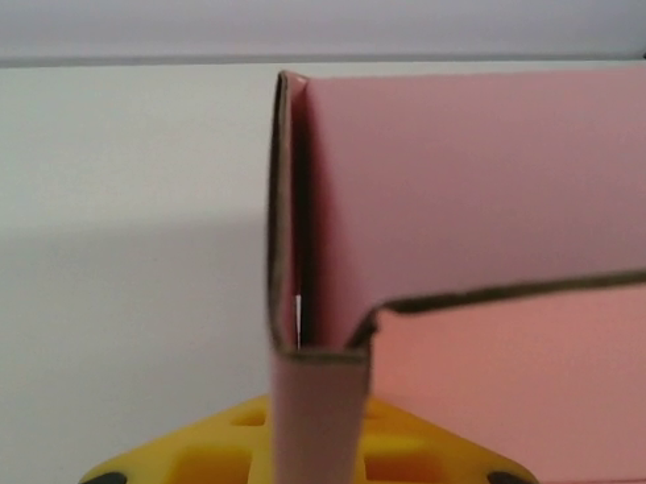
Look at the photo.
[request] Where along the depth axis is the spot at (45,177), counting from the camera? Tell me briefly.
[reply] 34 centimetres.
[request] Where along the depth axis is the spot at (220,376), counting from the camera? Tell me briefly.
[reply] 27 centimetres.
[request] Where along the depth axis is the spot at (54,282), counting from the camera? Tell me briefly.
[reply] 29 centimetres.
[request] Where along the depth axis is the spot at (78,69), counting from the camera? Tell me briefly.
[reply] 43 centimetres.
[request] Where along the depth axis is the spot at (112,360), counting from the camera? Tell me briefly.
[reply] 27 centimetres.
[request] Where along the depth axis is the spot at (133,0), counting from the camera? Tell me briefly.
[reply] 45 centimetres.
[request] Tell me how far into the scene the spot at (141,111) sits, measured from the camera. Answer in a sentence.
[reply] The camera is 41 centimetres from the spot at (141,111).
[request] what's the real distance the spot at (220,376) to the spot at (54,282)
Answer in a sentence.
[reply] I get 11 centimetres.
